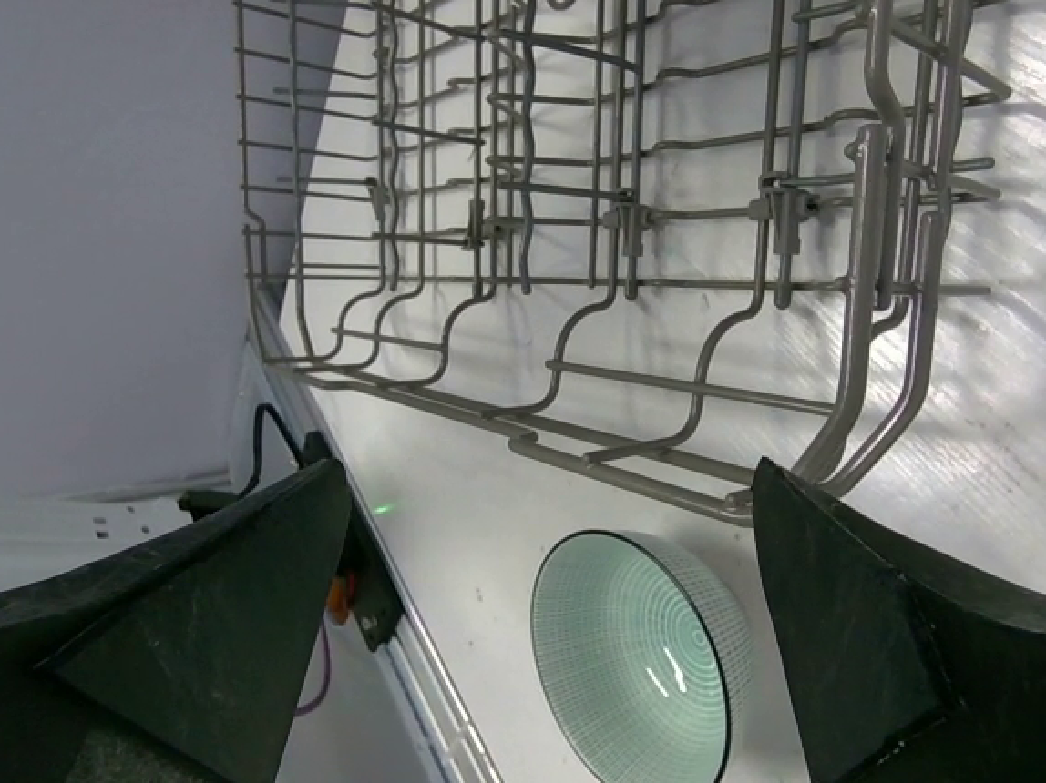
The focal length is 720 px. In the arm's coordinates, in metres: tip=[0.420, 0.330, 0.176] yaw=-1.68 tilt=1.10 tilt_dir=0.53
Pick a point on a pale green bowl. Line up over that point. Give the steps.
Pale green bowl: at (640, 634)
Going straight down, the gripper lands at: (907, 418)
Gap right in the image ≈ -0.114 m
Gap up in the image ≈ -0.111 m
Image right, in the arm's axes = (cos(yaw), sin(yaw)) = (cos(-1.68), sin(-1.68)) = (-0.109, -0.994)
Image up, in the arm's axes = (-sin(yaw), cos(yaw)) = (0.994, -0.109)
Move = gap right × image right + gap up × image up = -0.114 × (-0.109, -0.994) + (-0.111) × (0.994, -0.109) = (-0.098, 0.125) m
New position = tip + move = (0.420, 0.330) + (-0.098, 0.125) = (0.322, 0.455) m
Length of the move = √((-0.098)² + 0.125²) = 0.159 m
Lined up before the move (within 0.02 m)? 0.159 ≥ 0.02, so no
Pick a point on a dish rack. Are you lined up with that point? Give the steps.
Dish rack: at (454, 166)
Going straight down, the gripper lands at: (907, 418)
Gap right in the image ≈ -0.284 m
Gap up in the image ≈ 0.135 m
Image right, in the arm's axes = (cos(yaw), sin(yaw)) = (cos(-1.68), sin(-1.68)) = (-0.109, -0.994)
Image up, in the arm's axes = (-sin(yaw), cos(yaw)) = (0.994, -0.109)
Move = gap right × image right + gap up × image up = -0.284 × (-0.109, -0.994) + 0.135 × (0.994, -0.109) = (0.165, 0.268) m
New position = tip + move = (0.420, 0.330) + (0.165, 0.268) = (0.585, 0.598) m
Length of the move = √(0.165² + 0.268²) = 0.315 m
Lined up (within 0.02 m)? 0.315 ≥ 0.02, so no
